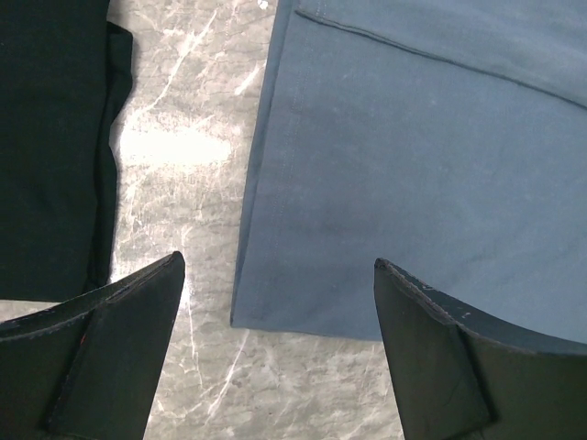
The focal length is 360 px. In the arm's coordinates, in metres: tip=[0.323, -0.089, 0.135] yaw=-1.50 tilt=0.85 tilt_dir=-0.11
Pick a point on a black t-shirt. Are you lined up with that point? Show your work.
Black t-shirt: pixel (46, 137)
Going straight down, the gripper lands at: (251, 237)
Error right in the picture ≈ -0.129 m
Error up in the picture ≈ 0.064 m
Picture right, in the arm's axes = (cos(yaw), sin(yaw)) = (cos(-1.50), sin(-1.50)) = (0.071, -0.997)
Picture up, in the arm's axes = (-sin(yaw), cos(yaw)) = (0.997, 0.071)
Move = error right × picture right + error up × picture up = -0.129 × (0.071, -0.997) + 0.064 × (0.997, 0.071) = (0.055, 0.133) m
Goal = tip + move = (0.323, -0.089) + (0.055, 0.133) = (0.378, 0.044) m
Distance to move = √(0.055² + 0.133²) = 0.144 m
Lined up (within 0.02 m)? 0.144 ≥ 0.02, so no
